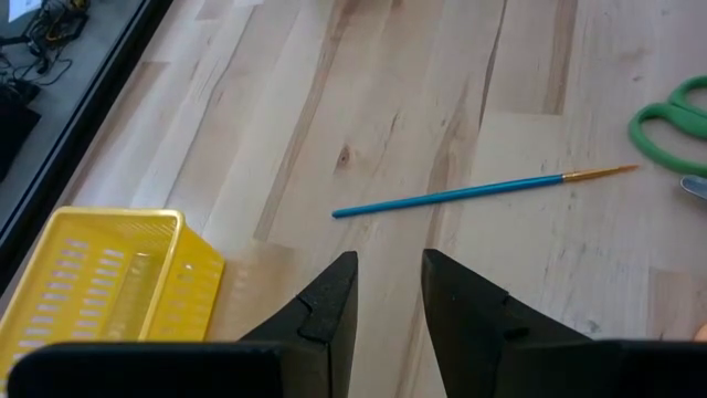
Query: would 200 millimeters of forward travel leave the gripper short of the thin blue stick at (538, 181)
Result: no
Query: Sideways move to line up with the thin blue stick at (538, 181), please.
Result: right 88 millimeters
